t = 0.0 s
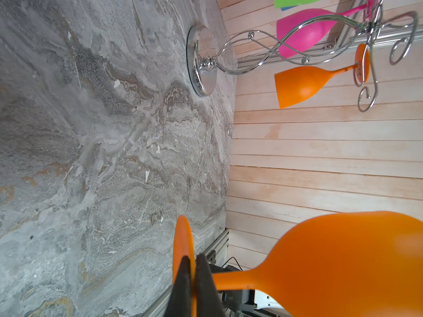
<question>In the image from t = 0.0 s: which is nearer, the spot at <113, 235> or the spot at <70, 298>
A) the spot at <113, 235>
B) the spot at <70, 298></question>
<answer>B) the spot at <70, 298></answer>
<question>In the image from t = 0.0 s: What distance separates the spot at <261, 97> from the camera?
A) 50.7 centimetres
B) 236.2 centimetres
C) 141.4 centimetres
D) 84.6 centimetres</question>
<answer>D) 84.6 centimetres</answer>
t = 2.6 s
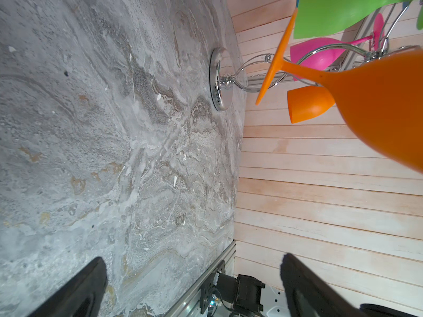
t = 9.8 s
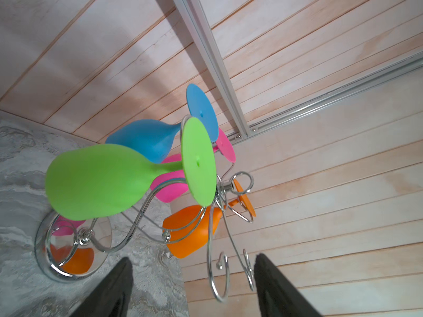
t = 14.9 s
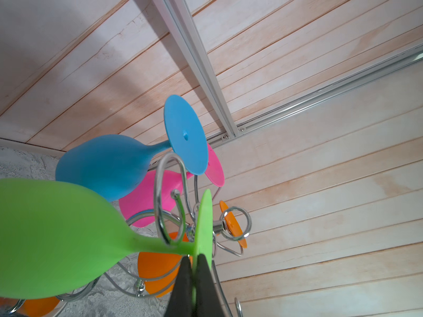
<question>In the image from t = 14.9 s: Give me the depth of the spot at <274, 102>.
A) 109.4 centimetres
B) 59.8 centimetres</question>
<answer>B) 59.8 centimetres</answer>
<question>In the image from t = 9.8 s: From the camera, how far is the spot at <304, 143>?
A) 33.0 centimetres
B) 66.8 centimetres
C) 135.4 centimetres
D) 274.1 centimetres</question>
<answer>B) 66.8 centimetres</answer>
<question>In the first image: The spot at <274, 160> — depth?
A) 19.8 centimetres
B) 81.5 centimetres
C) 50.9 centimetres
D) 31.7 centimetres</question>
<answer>B) 81.5 centimetres</answer>
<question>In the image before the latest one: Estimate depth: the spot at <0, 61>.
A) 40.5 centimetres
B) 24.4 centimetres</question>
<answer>B) 24.4 centimetres</answer>
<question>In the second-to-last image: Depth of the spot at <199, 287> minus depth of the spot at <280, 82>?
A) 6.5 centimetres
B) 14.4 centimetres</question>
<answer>B) 14.4 centimetres</answer>
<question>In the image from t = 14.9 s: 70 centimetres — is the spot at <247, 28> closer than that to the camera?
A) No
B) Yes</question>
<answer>B) Yes</answer>
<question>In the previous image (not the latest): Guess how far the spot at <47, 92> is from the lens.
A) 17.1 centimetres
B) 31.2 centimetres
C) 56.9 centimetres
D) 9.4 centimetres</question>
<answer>B) 31.2 centimetres</answer>
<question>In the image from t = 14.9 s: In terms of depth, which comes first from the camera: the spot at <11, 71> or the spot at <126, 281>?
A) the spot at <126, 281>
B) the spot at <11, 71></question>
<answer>B) the spot at <11, 71></answer>
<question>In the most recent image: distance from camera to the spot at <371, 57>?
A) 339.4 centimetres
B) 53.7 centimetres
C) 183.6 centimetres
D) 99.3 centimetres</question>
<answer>B) 53.7 centimetres</answer>
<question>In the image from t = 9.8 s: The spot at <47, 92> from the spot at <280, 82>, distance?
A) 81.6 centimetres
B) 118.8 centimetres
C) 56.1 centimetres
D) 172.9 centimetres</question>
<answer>C) 56.1 centimetres</answer>
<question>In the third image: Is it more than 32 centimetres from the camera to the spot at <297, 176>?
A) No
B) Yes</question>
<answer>B) Yes</answer>
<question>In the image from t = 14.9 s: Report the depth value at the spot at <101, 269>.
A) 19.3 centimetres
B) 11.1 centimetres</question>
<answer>B) 11.1 centimetres</answer>
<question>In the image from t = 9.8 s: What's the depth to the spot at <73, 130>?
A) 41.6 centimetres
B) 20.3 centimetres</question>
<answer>A) 41.6 centimetres</answer>
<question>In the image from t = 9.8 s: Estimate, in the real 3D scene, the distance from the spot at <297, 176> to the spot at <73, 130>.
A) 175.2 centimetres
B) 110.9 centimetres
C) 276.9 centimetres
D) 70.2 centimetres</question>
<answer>D) 70.2 centimetres</answer>
